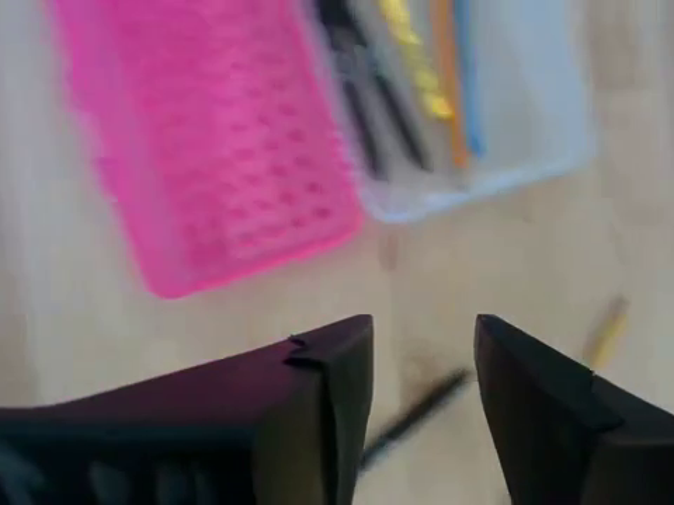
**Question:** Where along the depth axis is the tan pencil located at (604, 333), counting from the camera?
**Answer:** 27.1 cm

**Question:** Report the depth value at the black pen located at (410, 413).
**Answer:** 28.1 cm

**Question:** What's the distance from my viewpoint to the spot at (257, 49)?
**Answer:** 28.8 cm

